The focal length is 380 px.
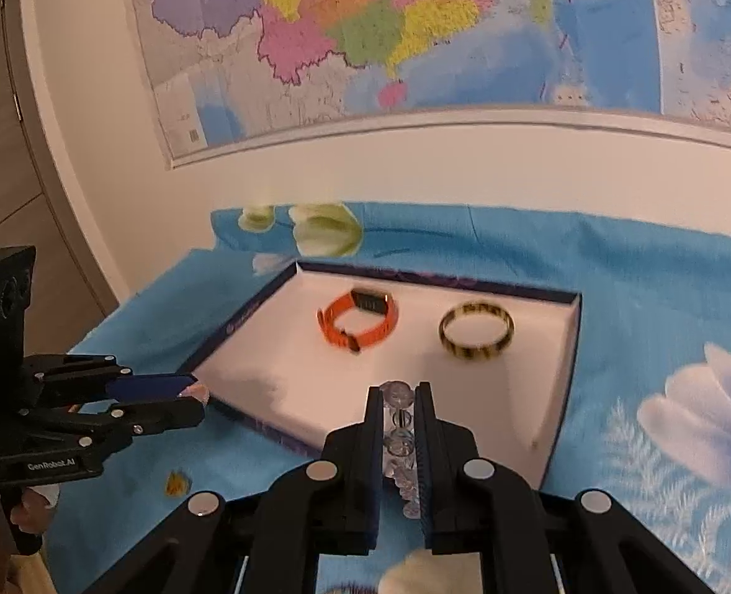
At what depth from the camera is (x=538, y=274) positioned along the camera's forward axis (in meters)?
0.366

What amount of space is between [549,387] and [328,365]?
0.175 meters

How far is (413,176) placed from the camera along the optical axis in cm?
42.2

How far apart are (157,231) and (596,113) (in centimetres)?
92.6

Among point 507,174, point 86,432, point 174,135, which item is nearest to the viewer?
point 86,432

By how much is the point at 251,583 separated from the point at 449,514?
0.039 metres

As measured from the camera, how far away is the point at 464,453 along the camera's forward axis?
8.1 centimetres

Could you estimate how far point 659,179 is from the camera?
271 mm

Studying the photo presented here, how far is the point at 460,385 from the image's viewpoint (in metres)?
0.262

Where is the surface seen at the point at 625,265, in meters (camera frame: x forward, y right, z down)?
(0.313, 0.256, -0.032)

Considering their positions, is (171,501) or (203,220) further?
(203,220)

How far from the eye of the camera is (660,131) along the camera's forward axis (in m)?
0.246

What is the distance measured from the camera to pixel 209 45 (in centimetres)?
44.2

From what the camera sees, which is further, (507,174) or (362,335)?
(507,174)

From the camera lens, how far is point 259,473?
239mm

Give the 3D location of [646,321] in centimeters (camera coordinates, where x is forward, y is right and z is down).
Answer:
(25.1, 23.0, 1.9)

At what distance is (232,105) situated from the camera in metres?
0.493

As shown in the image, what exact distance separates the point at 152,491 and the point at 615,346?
38.0 cm

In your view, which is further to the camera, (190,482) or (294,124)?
(294,124)

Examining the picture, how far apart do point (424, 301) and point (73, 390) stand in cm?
29.2

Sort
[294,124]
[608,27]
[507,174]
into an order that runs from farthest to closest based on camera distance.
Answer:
[294,124] > [507,174] > [608,27]

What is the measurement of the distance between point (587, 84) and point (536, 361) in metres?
0.254

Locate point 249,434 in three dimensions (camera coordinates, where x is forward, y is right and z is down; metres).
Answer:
(0.269, -0.090, 0.104)
